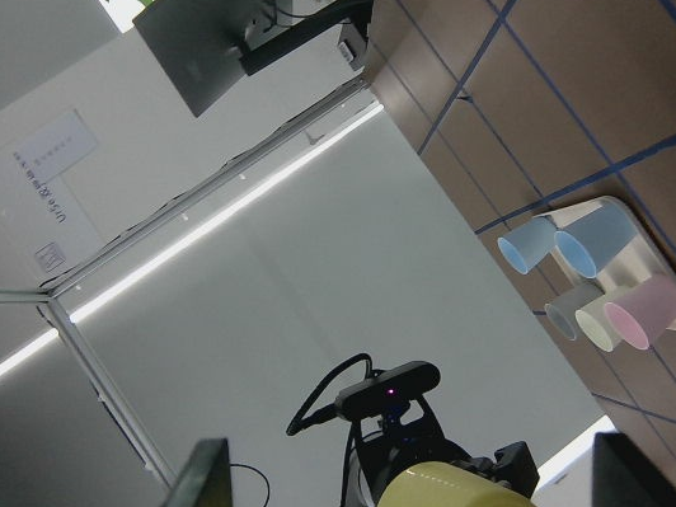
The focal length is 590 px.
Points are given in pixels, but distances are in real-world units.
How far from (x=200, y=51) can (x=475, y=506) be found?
108.0cm

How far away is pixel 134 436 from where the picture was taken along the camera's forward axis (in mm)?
1400

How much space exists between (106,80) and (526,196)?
2.208m

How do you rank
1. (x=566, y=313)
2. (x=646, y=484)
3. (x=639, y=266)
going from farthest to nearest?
(x=566, y=313), (x=639, y=266), (x=646, y=484)

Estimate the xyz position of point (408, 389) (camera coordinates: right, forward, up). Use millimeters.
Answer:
(57, 482, -110)

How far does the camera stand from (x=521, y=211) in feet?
3.564

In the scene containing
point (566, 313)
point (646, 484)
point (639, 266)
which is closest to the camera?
point (646, 484)

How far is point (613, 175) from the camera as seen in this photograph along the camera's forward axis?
738 mm

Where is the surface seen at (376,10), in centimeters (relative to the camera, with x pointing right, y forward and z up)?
(7.3, 109.6, 45.7)

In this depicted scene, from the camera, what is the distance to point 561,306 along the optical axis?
3.254 feet

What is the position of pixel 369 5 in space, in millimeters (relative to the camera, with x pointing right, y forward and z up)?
(68, 1268, 539)

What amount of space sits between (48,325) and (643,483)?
1493 mm

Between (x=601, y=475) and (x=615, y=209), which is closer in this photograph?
(x=601, y=475)

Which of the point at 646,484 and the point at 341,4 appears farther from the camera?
the point at 341,4

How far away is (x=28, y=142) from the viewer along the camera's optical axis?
260.9cm

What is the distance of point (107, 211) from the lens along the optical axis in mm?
2614

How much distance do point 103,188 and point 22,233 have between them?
15.24 inches

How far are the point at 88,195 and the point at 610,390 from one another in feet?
7.264

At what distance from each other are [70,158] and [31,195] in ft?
0.748

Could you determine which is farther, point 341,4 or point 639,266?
point 341,4

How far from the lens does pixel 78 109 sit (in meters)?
2.623

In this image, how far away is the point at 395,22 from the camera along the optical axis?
1050mm

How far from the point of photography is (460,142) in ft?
3.742
